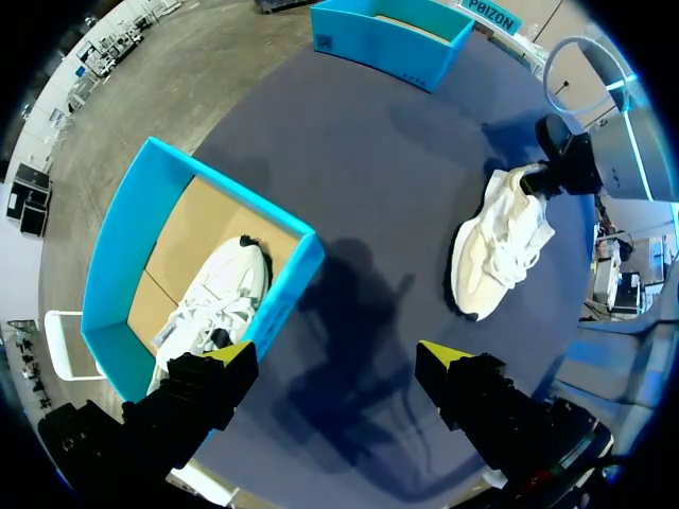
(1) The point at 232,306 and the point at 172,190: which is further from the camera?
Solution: The point at 172,190 is more distant.
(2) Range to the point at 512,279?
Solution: Estimated at 0.247 m.
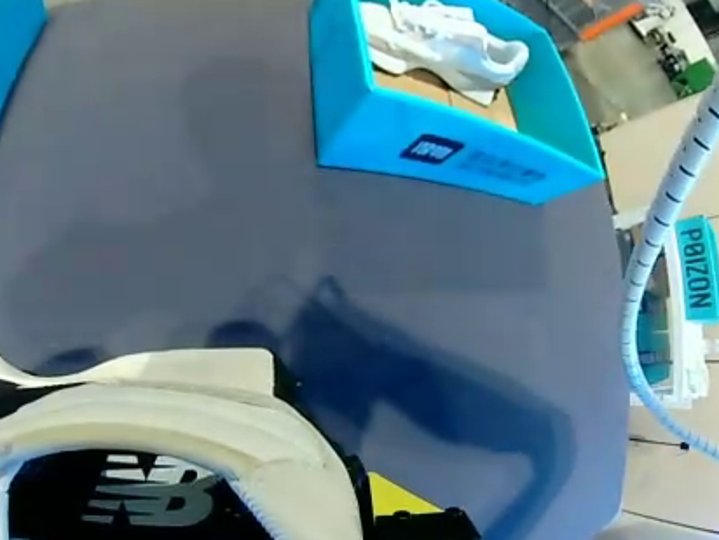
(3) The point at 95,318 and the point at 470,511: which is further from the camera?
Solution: The point at 470,511 is more distant.
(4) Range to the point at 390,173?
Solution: Estimated at 0.435 m.
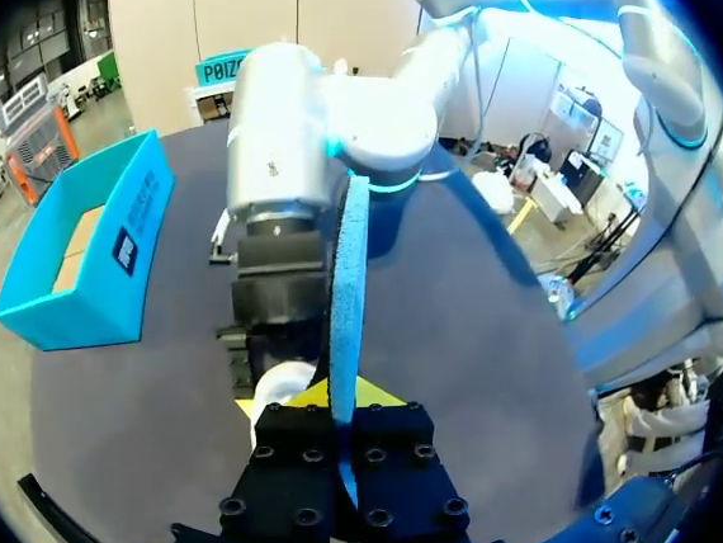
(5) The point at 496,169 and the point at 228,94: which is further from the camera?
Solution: The point at 496,169 is more distant.
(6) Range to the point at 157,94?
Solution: Estimated at 1.279 m.
